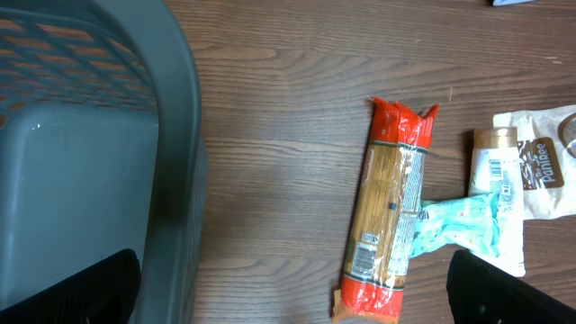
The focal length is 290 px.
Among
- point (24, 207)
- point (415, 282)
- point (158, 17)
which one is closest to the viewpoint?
point (158, 17)

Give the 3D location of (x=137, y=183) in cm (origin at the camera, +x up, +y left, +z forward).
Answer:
(-2.5, 19.1, 36.7)

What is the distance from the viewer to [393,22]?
0.41 meters

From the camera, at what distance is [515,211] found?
0.38 m

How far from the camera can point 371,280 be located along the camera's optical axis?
1.230 feet

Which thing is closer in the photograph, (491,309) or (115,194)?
(491,309)

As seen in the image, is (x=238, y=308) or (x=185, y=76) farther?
(x=238, y=308)

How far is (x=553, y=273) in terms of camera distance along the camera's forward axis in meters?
0.43

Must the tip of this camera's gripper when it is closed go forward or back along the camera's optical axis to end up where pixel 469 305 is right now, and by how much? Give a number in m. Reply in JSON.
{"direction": "back", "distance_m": 0.021}

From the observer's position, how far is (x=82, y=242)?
35.9 centimetres

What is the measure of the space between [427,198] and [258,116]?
266mm

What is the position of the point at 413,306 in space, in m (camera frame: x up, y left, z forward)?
(-0.206, -0.179, 0.417)

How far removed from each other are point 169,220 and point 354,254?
0.994 feet

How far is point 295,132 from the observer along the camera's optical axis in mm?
399

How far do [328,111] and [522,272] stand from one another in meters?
0.35

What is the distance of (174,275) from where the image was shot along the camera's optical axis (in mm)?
134

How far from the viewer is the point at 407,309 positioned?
1.367 ft

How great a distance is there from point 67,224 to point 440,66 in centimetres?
53.8

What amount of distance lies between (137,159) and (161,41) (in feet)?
0.92

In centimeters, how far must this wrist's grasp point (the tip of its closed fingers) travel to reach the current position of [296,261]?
32.4

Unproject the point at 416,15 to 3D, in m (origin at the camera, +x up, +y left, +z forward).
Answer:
(0.209, -0.180, 0.411)

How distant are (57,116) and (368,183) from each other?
15.62 inches

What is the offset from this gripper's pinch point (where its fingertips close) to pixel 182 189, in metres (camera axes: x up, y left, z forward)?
(0.022, 0.047, 0.037)

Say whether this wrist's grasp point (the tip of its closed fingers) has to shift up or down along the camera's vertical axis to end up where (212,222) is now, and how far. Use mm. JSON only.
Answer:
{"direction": "down", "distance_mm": 46}

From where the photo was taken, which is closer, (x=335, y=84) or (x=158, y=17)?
(x=158, y=17)

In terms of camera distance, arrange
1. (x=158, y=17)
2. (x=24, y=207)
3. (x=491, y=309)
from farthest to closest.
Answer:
(x=24, y=207), (x=158, y=17), (x=491, y=309)

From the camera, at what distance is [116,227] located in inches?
14.33
